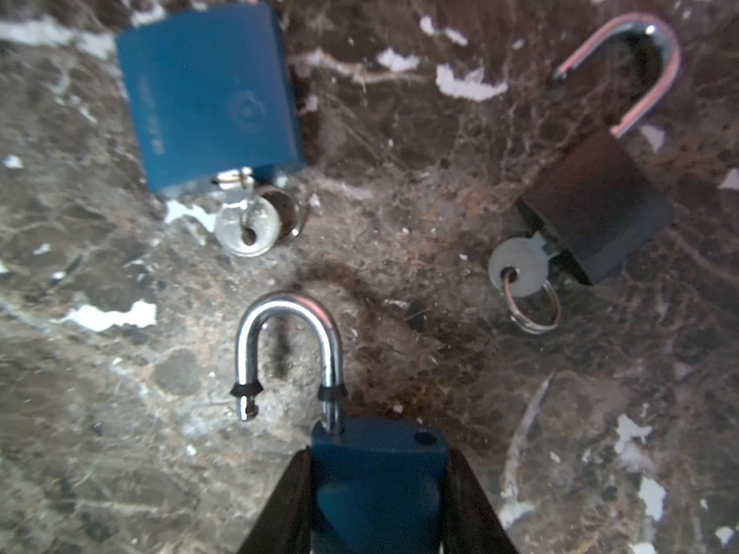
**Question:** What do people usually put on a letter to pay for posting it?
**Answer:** A postage stamp

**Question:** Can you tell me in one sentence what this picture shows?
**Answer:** Three padlocks, two blue and one dark, are seen from above on a brown marbled surface with white flecks, with one of the blue ones between the dark fingers of a gripper.

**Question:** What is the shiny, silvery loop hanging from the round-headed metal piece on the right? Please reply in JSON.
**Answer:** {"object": "key ring"}

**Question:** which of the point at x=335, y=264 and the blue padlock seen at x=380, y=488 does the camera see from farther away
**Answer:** the point at x=335, y=264

